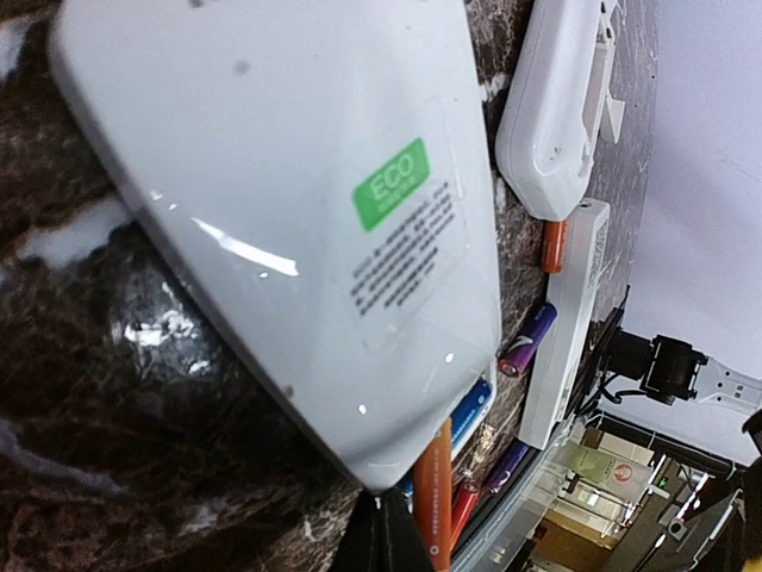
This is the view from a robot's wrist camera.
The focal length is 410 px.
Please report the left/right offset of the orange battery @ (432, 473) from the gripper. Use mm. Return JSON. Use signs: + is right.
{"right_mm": 13}
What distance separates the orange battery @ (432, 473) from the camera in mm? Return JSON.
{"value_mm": 95}
